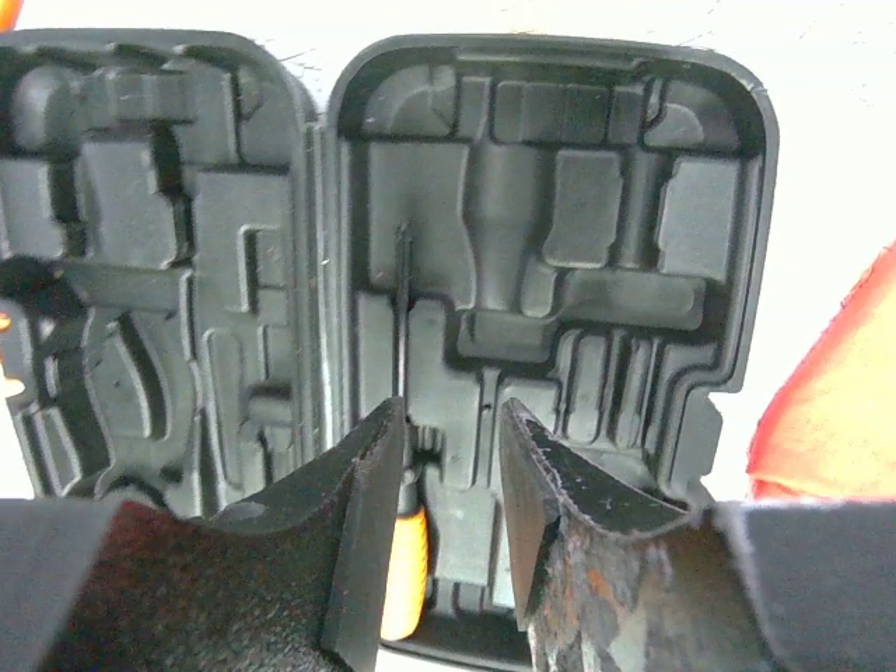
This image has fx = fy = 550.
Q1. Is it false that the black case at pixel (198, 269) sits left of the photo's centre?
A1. no

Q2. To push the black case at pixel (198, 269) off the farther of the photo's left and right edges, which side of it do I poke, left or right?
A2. left

